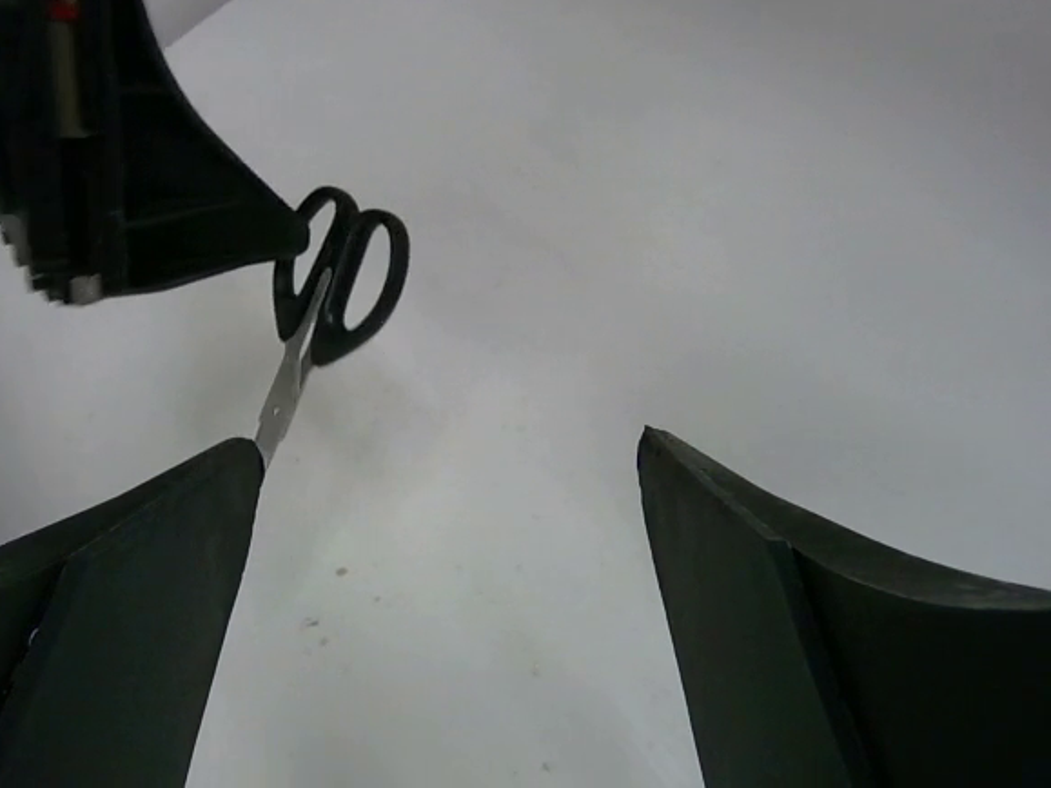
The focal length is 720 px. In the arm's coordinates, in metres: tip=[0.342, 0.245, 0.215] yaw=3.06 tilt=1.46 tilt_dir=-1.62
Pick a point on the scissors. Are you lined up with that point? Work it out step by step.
Scissors: at (311, 311)
Spot straight below the gripper: (590, 640)
Gap right in the picture ≈ -0.077 m
Gap up in the picture ≈ 0.099 m
Picture right, in the arm's axes = (cos(yaw), sin(yaw)) = (cos(3.06), sin(3.06)) = (-0.997, 0.082)
Picture up, in the arm's axes = (-sin(yaw), cos(yaw)) = (-0.082, -0.997)
Move = gap right × picture right + gap up × picture up = -0.077 × (-0.997, 0.082) + 0.099 × (-0.082, -0.997) = (0.069, -0.105) m
Goal = tip + move = (0.342, 0.245) + (0.069, -0.105) = (0.411, 0.140) m
Distance to move = √(0.069² + (-0.105)²) = 0.126 m
Lined up (within 0.02 m)? 0.126 ≥ 0.02, so no
